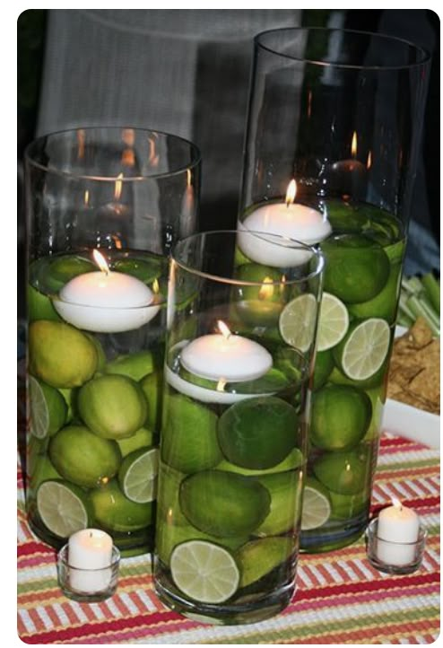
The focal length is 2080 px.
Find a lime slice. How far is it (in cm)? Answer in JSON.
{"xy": [204, 571], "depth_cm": 135.3}
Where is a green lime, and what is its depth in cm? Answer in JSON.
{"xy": [224, 503], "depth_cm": 132.1}
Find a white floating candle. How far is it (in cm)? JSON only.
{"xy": [106, 301], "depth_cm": 137.8}
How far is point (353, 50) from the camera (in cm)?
149.6
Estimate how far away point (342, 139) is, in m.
1.426
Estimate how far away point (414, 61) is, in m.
1.448
